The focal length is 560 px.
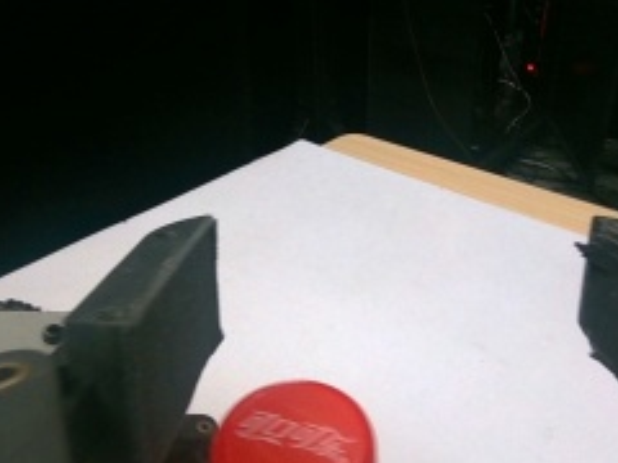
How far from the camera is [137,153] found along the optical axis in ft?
4.095

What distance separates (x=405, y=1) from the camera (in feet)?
4.652

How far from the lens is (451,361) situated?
36.4 cm

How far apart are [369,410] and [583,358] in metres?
0.147

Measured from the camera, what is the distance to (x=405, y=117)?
1.580 meters

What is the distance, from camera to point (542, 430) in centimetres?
31.4

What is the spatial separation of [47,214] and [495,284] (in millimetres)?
941

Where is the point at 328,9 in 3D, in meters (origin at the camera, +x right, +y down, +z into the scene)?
(0.051, -0.560, 1.389)

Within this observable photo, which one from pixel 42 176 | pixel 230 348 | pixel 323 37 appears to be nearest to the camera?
pixel 230 348

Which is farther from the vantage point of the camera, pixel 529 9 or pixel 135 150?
pixel 529 9

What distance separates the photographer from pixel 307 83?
149.1 centimetres

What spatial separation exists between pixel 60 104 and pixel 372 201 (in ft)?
2.510

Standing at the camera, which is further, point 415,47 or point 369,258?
point 415,47

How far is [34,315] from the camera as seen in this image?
0.124m

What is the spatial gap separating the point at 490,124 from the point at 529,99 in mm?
192

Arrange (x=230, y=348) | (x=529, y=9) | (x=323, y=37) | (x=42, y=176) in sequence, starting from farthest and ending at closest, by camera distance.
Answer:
(x=529, y=9)
(x=323, y=37)
(x=42, y=176)
(x=230, y=348)

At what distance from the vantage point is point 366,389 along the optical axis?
350 mm

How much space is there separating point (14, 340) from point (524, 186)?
0.539m

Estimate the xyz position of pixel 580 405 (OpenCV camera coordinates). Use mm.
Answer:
(163, 104, 327)

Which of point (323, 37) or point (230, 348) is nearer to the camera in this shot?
point (230, 348)

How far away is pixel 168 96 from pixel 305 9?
41.2cm

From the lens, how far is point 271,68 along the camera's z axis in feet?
4.973

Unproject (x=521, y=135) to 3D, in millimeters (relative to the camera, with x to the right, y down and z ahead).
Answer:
(712, -324, 1817)
